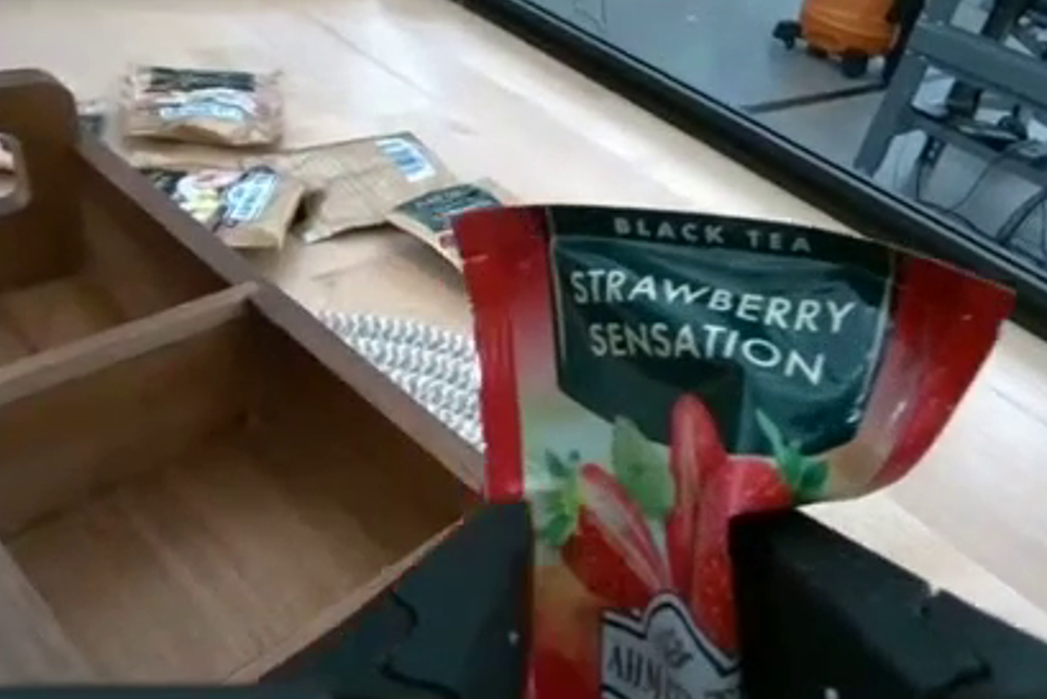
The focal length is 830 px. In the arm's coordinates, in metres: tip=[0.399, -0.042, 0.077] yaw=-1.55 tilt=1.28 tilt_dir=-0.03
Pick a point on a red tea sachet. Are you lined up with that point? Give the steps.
Red tea sachet: at (712, 462)
Where the gripper would land if lowered straight down: (629, 516)
Gap right in the image ≈ 0.003 m
Gap up in the image ≈ -0.011 m (measured in the arm's xy plane; from this camera angle, the point appears above the landing spot)
Image right, in the arm's axes = (cos(yaw), sin(yaw)) = (cos(-1.55), sin(-1.55)) = (0.021, -1.000)
Image up, in the arm's axes = (-sin(yaw), cos(yaw)) = (1.000, 0.021)
Move = gap right · image right + gap up · image up = 0.003 · (0.021, -1.000) + (-0.011) · (1.000, 0.021) = (-0.011, -0.003) m
Goal = tip + move = (0.399, -0.042) + (-0.011, -0.003) = (0.388, -0.045) m
Length of the move = √((-0.011)² + (-0.003)²) = 0.011 m
Lined up (within 0.02 m)? 0.011 < 0.02, so yes
